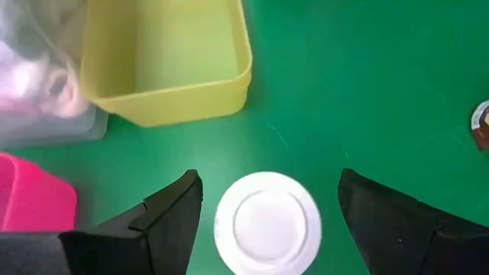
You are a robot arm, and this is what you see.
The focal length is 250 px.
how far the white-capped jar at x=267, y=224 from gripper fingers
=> Roughly 2.1cm.
